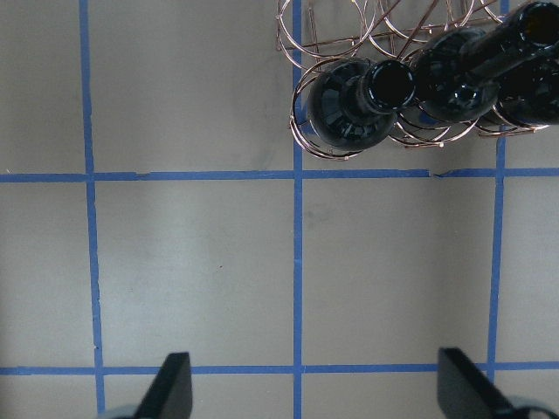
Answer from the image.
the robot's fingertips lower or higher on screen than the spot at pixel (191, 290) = lower
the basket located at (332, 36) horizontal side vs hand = right
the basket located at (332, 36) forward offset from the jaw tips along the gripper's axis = 12.7 inches
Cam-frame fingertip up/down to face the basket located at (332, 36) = up
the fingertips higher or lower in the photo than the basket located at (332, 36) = lower
